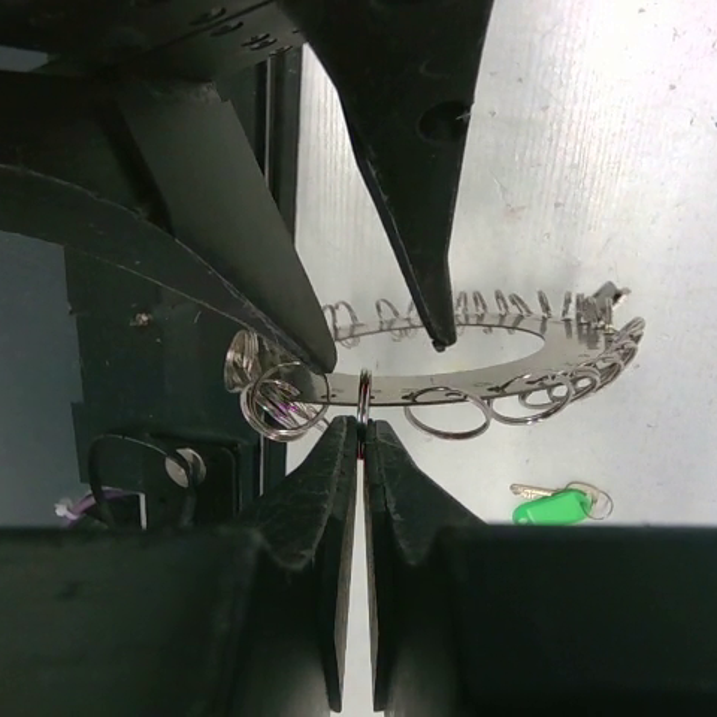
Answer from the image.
How big is the sideways gap from the hand to the green key, and which way?
1. 12.6 cm right 2. 12.6 cm left
1. 12.6 cm right
Can you tell how far the green key is from the camera?
1. 17.3 cm 2. 36.3 cm 3. 76.2 cm 4. 159.9 cm
2. 36.3 cm
